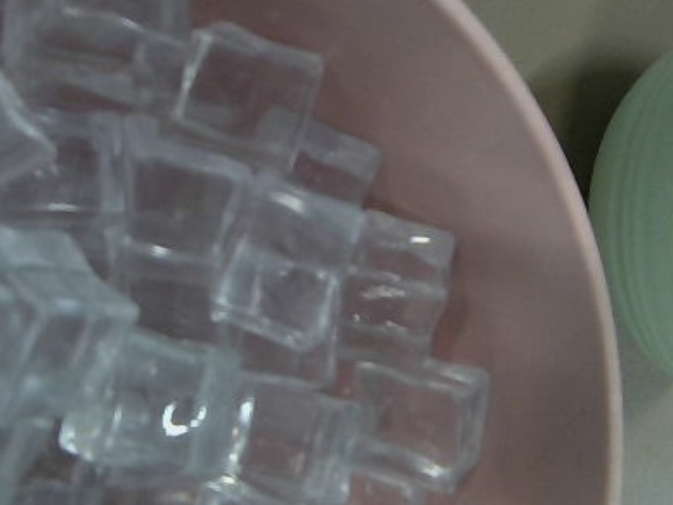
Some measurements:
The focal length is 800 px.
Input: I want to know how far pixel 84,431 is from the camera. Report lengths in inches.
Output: About 5.3 in from the camera.
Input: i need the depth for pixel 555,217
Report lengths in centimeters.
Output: It's roughly 14.4 cm from the lens.
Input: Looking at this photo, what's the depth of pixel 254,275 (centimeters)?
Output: 14.1 cm, roughly.
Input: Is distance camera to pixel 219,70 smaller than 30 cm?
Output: yep
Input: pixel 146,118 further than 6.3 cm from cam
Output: yep
